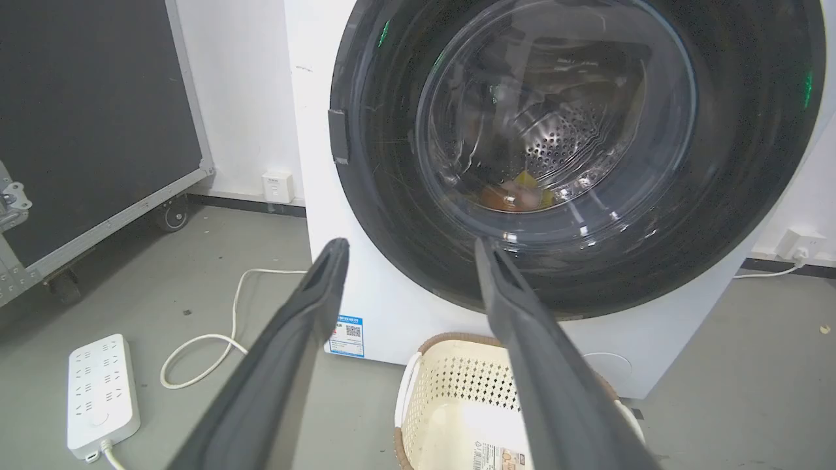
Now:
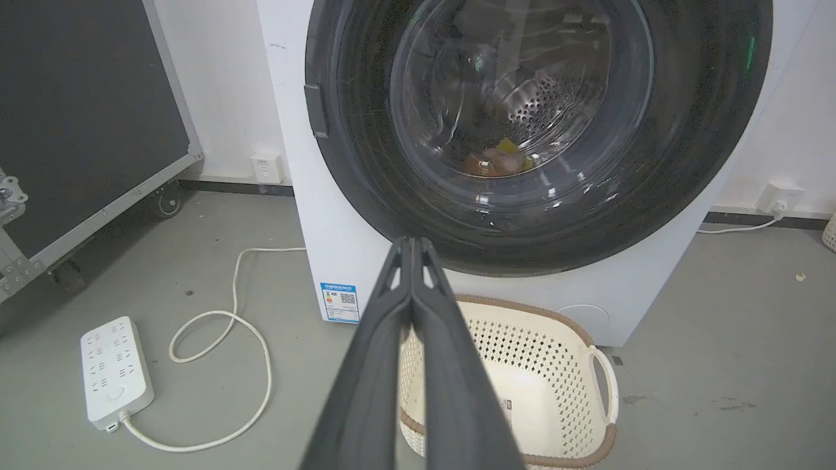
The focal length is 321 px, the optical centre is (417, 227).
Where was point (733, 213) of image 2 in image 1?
[752, 258]
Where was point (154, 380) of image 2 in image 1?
[141, 407]
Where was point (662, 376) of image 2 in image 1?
[686, 433]
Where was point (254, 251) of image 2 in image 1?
[257, 272]
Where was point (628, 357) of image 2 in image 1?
[649, 411]
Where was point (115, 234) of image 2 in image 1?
[118, 246]
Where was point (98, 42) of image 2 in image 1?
[121, 55]
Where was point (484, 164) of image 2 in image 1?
[510, 200]
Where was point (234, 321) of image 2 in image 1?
[231, 347]
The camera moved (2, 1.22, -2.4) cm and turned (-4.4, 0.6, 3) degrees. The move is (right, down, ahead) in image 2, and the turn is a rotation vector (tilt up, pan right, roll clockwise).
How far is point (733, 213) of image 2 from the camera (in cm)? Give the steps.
In image 1: (752, 258)
Lens distortion: too large to triangulate
Estimated depth ≈ 98.1 cm
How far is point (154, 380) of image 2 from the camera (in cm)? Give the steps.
In image 1: (141, 407)
Lens distortion: too large to triangulate
Estimated depth ≈ 58.4 cm
